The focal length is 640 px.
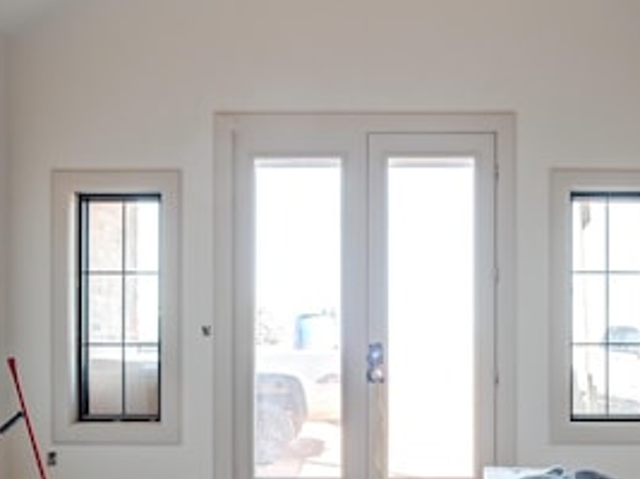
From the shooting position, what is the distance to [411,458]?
12.3ft

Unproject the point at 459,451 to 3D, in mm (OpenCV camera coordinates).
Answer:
(866, 1318, 3740)

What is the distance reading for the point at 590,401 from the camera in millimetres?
3771

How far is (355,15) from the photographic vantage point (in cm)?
412

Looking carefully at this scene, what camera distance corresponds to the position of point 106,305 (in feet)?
13.4

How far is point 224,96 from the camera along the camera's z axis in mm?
4109

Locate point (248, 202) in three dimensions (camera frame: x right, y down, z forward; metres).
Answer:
(-0.42, -0.20, 4.03)

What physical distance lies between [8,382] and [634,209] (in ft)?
13.2

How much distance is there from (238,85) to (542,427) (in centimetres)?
279

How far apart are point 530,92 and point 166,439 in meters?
3.07

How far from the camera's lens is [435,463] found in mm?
3732

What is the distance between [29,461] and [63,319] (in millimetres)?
882

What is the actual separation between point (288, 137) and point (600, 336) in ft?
7.50

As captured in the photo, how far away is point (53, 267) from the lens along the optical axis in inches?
160

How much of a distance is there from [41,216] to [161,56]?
1218 millimetres

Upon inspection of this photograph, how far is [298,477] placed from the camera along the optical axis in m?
3.76

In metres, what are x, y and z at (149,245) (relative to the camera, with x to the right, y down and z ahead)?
(-1.04, 0.07, 4.10)

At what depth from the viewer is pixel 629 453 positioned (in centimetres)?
362
